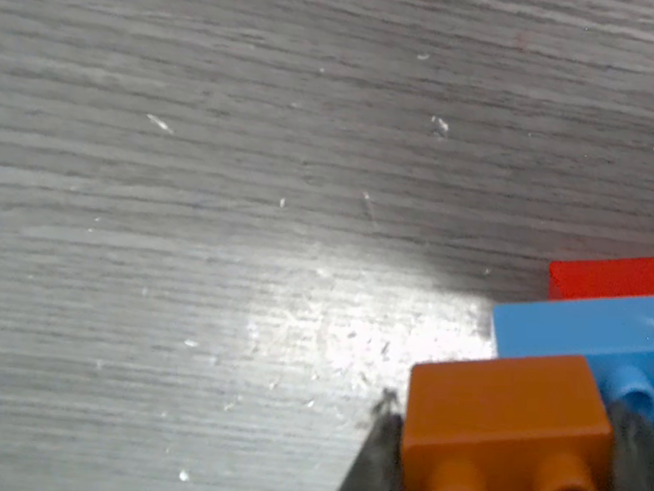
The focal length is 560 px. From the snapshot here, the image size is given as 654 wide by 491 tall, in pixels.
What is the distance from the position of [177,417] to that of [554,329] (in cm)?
9.5

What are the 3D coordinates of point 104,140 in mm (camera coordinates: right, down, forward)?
(-44, -22, 136)

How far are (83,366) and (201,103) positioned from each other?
6.4cm

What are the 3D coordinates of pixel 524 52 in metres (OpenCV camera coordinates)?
(0.042, -0.039, 0.113)

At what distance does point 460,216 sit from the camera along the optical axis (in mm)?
128

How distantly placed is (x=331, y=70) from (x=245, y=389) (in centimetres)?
7.4

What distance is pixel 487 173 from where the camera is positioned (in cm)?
12.4

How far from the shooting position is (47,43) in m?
0.131

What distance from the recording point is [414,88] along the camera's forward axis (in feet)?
0.394

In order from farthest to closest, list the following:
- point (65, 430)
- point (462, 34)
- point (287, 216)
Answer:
point (65, 430) > point (287, 216) > point (462, 34)

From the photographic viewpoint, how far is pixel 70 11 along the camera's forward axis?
12.8 centimetres

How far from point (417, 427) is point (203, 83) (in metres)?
0.083

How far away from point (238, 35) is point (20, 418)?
0.097 m

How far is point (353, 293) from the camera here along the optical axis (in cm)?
13.9

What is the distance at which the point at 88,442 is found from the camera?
0.162 m

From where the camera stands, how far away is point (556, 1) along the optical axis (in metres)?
0.108

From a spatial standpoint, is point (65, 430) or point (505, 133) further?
point (65, 430)

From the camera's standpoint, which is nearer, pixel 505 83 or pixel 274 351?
pixel 505 83

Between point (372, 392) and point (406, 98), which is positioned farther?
point (372, 392)

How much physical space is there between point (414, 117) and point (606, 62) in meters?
0.045

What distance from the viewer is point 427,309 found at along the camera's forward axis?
0.138 m

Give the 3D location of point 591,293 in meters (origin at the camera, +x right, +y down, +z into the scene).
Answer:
(0.057, 0.011, 0.116)

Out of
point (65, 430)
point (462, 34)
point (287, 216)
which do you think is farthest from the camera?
point (65, 430)
